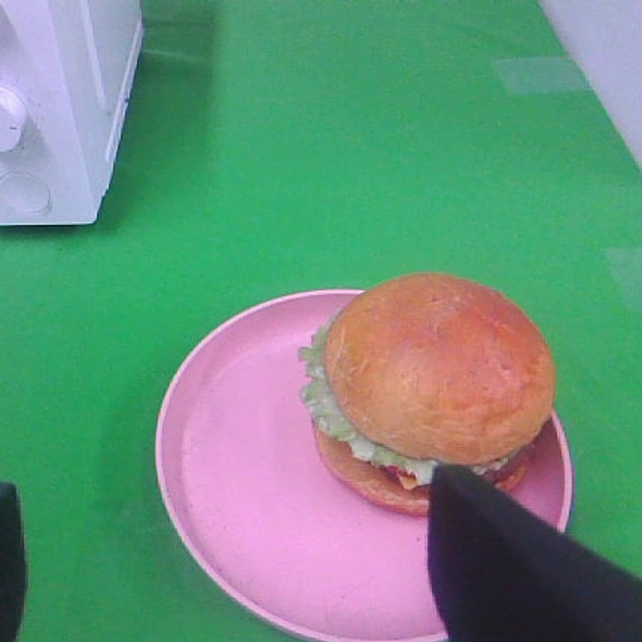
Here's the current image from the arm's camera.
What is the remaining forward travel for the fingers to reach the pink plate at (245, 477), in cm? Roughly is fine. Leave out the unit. 25
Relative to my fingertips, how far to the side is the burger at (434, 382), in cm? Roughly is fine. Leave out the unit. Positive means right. +10
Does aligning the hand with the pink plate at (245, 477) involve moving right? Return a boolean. True
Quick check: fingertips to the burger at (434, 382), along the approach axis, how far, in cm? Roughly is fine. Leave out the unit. 20
